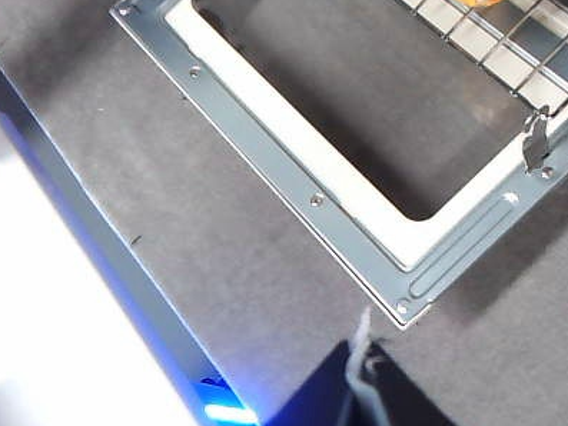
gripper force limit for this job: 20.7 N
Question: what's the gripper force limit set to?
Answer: 20.7 N

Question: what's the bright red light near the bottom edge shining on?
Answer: the light is blue, not red

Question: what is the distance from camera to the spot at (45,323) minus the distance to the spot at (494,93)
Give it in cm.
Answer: 8.6 centimetres

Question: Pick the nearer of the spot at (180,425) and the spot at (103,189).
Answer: the spot at (180,425)

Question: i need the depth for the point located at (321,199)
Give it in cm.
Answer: 35.8 centimetres

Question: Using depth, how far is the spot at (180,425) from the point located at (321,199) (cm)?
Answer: 16.7 centimetres

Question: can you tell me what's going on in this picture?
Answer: a metal frame with a white inner border sits on a dark grey surface, with part of a wire rack at the top right and a bright blue light at the bottom left.

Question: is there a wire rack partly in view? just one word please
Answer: yes

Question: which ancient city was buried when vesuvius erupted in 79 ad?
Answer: pompeii

